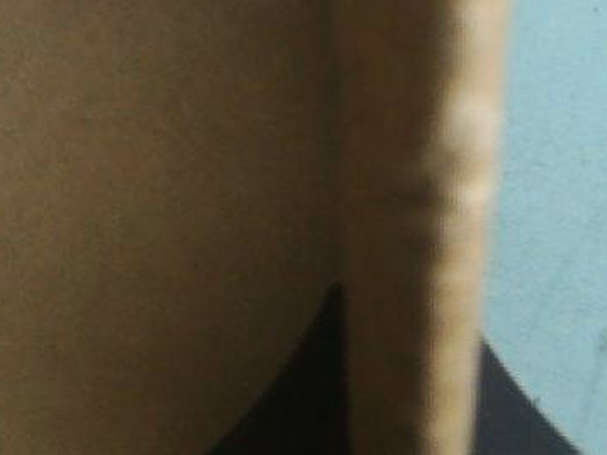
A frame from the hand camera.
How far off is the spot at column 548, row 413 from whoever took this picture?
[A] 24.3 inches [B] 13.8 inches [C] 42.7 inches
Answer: [B] 13.8 inches
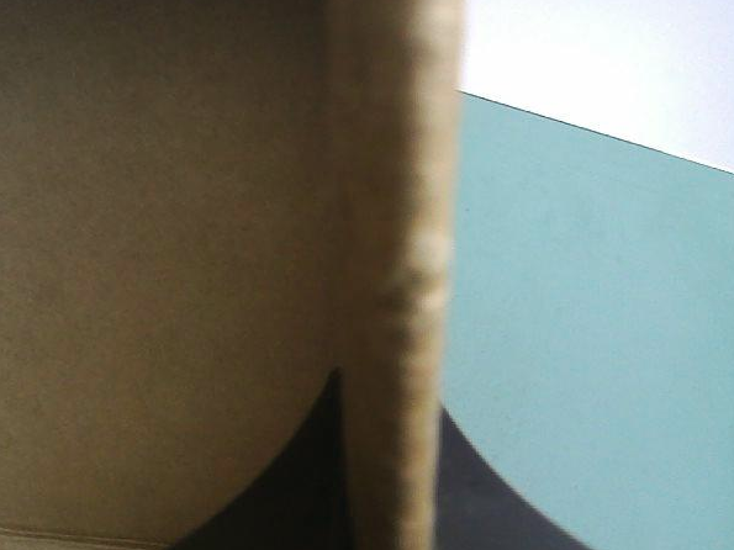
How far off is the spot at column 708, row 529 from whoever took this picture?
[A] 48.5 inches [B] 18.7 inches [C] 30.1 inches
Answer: [B] 18.7 inches
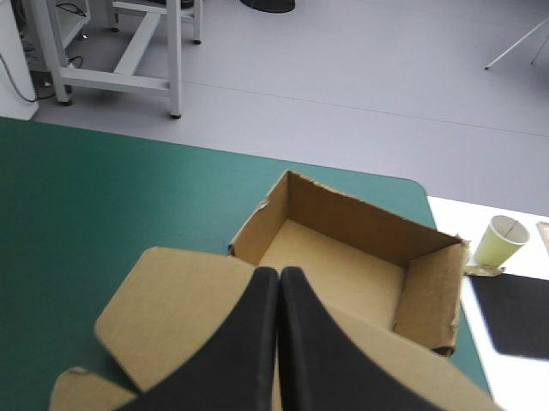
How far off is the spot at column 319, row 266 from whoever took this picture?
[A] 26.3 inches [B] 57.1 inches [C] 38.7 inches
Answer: [A] 26.3 inches
